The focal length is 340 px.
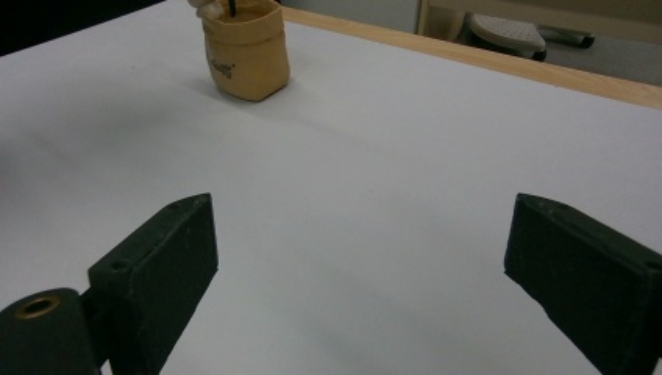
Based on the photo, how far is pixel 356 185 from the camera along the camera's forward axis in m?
0.252

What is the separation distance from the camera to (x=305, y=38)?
447 mm

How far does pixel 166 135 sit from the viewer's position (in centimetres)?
30.7

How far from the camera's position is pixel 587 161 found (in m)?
0.261

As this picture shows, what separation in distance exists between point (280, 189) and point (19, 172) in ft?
0.725

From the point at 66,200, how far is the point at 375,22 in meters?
1.488

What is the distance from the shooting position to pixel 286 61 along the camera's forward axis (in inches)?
13.44

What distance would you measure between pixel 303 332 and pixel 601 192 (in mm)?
227

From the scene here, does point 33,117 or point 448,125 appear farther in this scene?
point 33,117

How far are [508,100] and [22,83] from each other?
1.735 feet

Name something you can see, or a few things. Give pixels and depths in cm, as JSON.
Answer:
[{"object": "cup", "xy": [242, 53], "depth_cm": 30.4}]

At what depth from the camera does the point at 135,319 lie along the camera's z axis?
60mm

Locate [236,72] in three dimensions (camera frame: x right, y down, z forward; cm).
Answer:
(-8.7, -10.7, 31.6)

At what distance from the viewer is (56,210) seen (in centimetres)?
24.6

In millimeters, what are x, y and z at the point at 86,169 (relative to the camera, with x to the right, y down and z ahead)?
(-201, -15, 278)

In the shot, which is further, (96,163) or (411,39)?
(411,39)

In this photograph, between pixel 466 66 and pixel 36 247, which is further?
pixel 466 66

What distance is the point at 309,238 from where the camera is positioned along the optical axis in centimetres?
22.0
